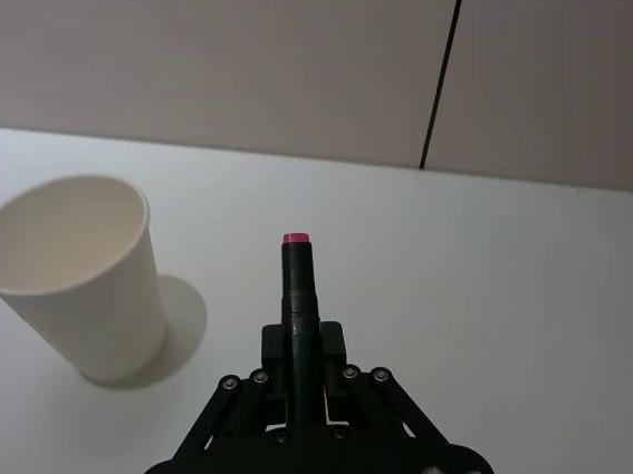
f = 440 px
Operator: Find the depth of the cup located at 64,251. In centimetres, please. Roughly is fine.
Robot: 30 cm
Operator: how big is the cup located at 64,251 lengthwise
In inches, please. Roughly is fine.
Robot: 5 in
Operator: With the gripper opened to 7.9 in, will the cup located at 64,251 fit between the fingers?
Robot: yes
